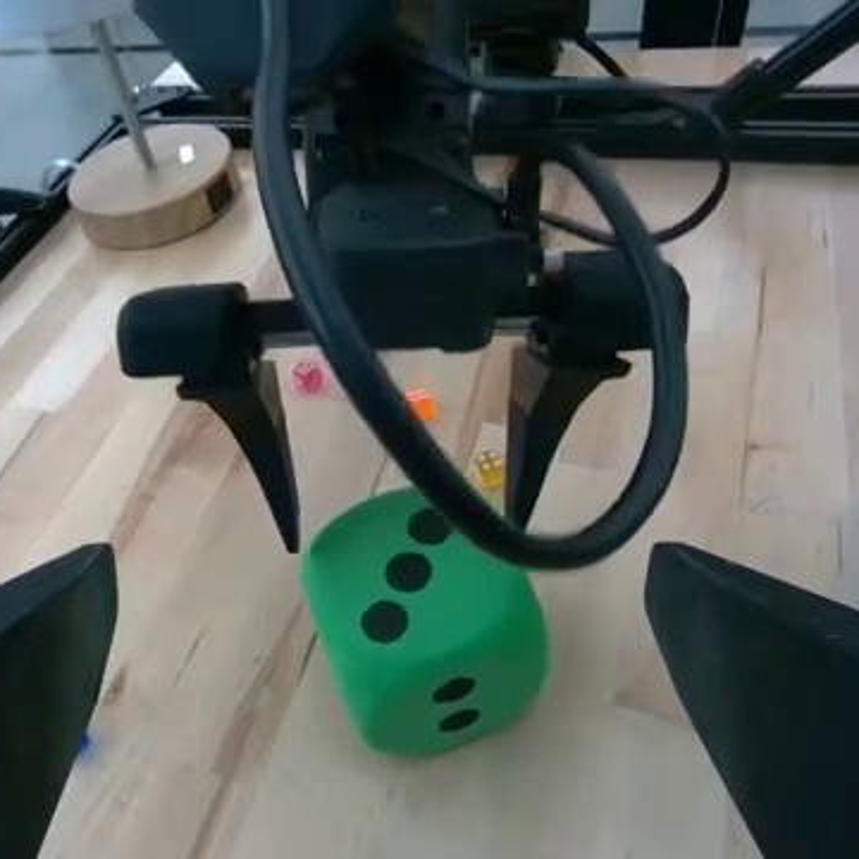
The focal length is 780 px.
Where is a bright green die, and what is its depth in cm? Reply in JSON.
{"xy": [423, 626], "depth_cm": 27.1}
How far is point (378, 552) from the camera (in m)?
0.295
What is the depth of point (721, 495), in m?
0.374
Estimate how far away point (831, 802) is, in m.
0.074
